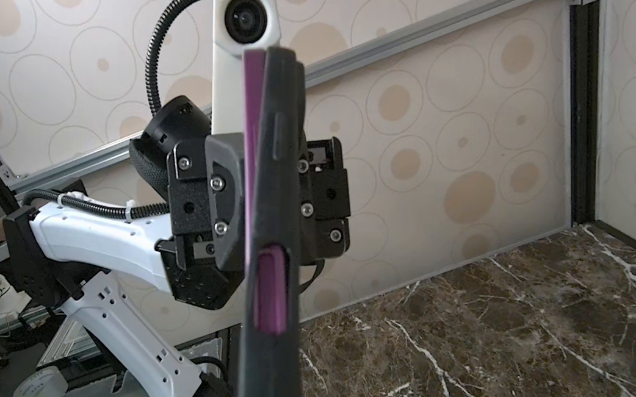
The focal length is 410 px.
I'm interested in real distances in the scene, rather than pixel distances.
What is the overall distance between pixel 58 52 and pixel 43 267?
15.64 inches

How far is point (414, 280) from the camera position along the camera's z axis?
905 mm

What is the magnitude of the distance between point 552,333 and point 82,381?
0.927 m

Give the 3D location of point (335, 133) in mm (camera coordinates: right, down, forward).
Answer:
(28, -106, 772)

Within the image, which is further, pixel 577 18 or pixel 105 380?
pixel 105 380

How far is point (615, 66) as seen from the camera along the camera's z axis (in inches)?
29.82

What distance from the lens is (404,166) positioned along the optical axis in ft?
2.683

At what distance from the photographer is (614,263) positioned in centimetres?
73.6

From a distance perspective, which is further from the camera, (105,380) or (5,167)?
(105,380)

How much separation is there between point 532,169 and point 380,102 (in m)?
0.345

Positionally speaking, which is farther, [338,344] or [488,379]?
[338,344]

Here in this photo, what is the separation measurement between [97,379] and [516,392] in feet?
2.681

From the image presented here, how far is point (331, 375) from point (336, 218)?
519 millimetres

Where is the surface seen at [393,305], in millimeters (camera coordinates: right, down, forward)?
(143, 197, 788)

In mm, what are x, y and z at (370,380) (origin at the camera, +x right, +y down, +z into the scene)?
(83, 277, 647)

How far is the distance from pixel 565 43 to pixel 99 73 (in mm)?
801

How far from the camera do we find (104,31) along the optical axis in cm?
65.0

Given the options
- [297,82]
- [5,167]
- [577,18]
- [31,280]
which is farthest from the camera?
[577,18]

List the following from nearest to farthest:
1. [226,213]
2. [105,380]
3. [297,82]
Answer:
[297,82] < [226,213] < [105,380]

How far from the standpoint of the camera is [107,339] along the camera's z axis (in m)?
0.447

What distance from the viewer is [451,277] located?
81.3 cm

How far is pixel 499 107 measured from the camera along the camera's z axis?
81.3 centimetres

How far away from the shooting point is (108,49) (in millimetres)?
659
